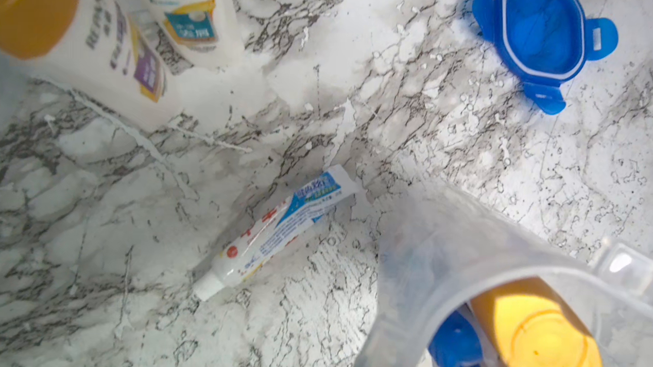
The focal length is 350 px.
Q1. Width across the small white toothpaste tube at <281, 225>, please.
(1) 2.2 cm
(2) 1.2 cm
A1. 1

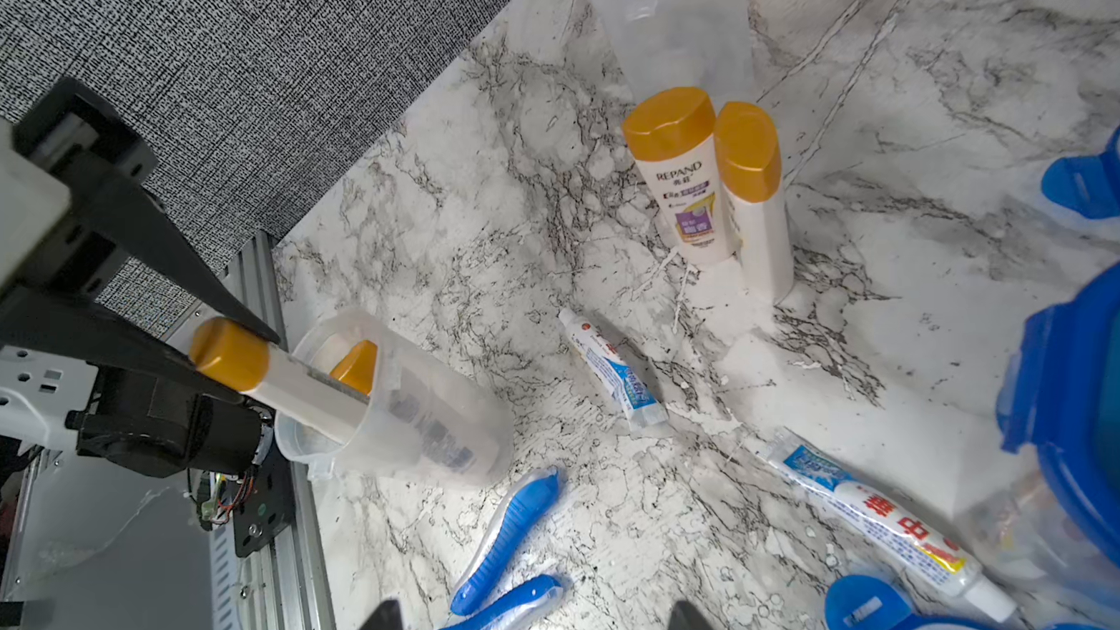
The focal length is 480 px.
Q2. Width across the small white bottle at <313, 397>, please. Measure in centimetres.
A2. 2.3 cm

